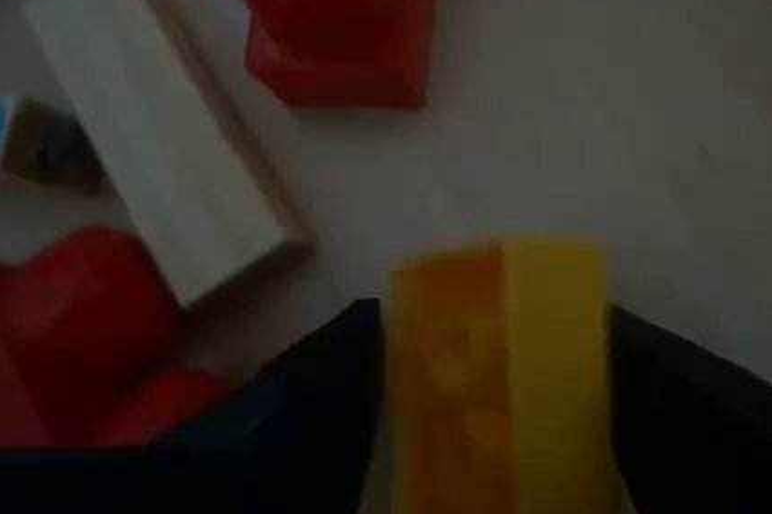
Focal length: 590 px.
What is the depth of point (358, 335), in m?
0.088
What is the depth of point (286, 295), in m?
0.122
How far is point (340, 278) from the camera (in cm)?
12.1
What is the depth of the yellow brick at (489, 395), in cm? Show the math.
True size ≈ 3.5 cm
Edges: (389, 401), (610, 388)
Apparent size = √((610 − 389)² + (401 − 388)²) = 221 px
Depth = focal length × true size ÷ apparent size = 590 × 3.5 ÷ 221 = 9.3 cm
